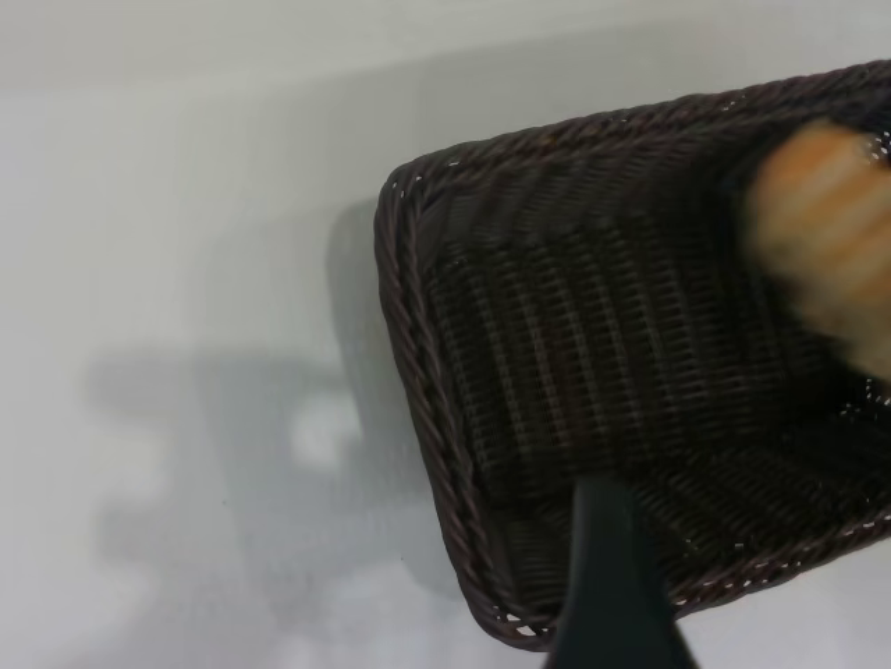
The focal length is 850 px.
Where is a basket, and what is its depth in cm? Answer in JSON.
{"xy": [586, 326], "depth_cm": 43.8}
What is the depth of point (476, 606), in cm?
33.0
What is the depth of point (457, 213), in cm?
37.4
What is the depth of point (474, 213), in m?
0.381
